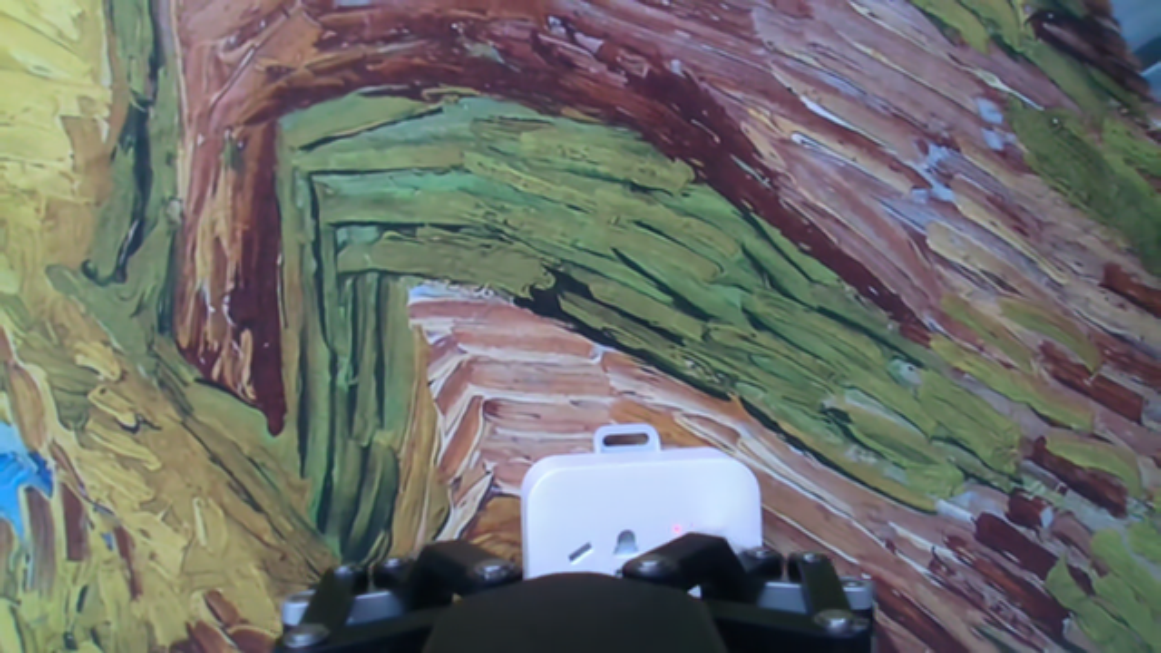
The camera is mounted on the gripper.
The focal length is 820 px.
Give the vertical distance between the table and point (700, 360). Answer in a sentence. It's 0.0 centimeters up.
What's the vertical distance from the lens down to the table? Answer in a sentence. The camera is at 27.0 centimeters.
